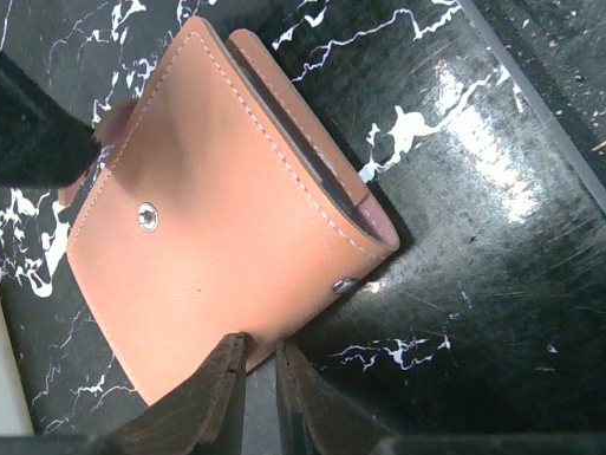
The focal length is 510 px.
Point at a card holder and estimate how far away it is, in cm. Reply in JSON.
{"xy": [233, 229], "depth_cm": 13.4}
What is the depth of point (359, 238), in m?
0.114
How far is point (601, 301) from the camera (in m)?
0.099
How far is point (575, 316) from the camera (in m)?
0.103
